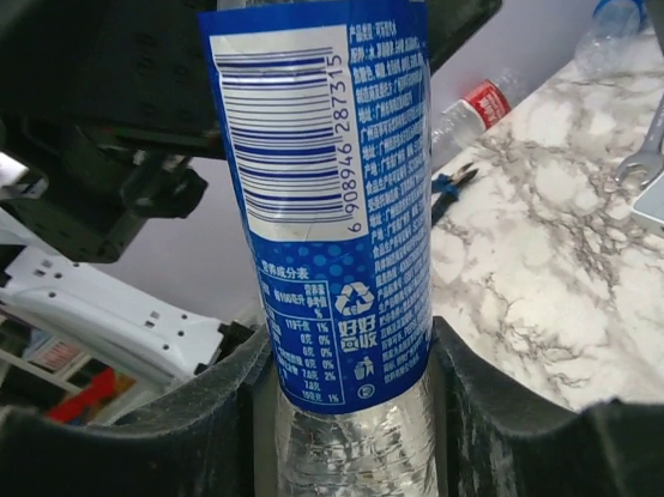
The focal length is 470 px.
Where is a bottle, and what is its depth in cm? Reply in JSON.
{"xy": [621, 11], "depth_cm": 62.3}
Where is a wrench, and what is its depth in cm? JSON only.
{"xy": [647, 159], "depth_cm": 48.8}
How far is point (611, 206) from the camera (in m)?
0.486
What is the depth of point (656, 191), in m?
0.438
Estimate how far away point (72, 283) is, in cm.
43.1
